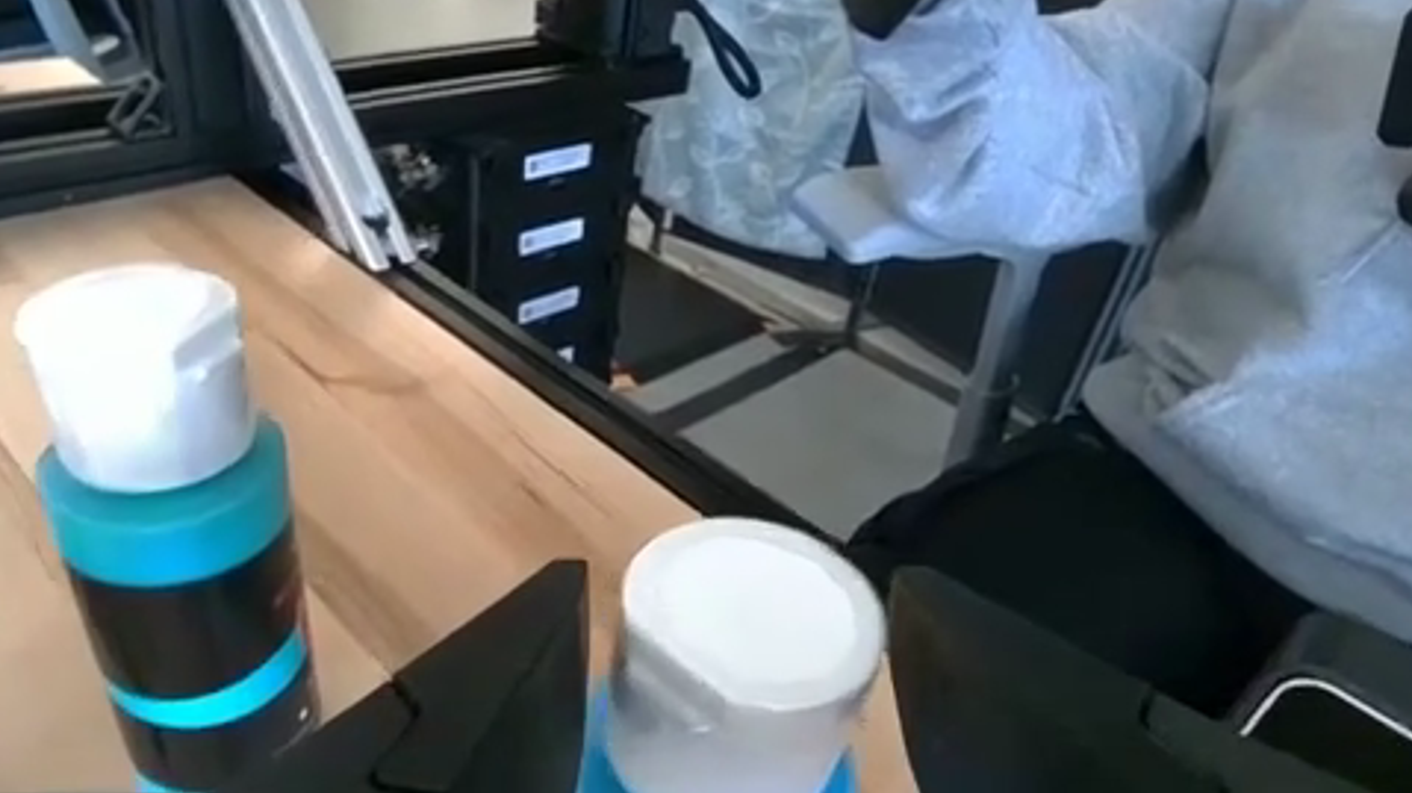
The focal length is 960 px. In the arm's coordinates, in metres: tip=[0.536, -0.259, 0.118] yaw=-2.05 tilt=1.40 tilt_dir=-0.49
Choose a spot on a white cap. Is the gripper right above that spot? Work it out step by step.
White cap: pixel (726, 703)
Where the gripper would land: (748, 624)
Error right in the image ≈ -0.004 m
Error up in the image ≈ -0.019 m
Image right, in the arm's axes = (cos(yaw), sin(yaw)) = (cos(-2.05), sin(-2.05)) = (-0.461, -0.887)
Image up, in the arm's axes = (-sin(yaw), cos(yaw)) = (0.887, -0.461)
Move = error right * image right + error up * image up = -0.004 * (-0.461, -0.887) + (-0.019) * (0.887, -0.461) = (-0.015, 0.012) m
Target = tip + move = (0.536, -0.259) + (-0.015, 0.012) = (0.521, -0.247) m
Distance to move = sqrt((-0.015)^2 + 0.012^2) = 0.019 m
Lined up (within 0.02 m)? 0.019 < 0.02, so yes
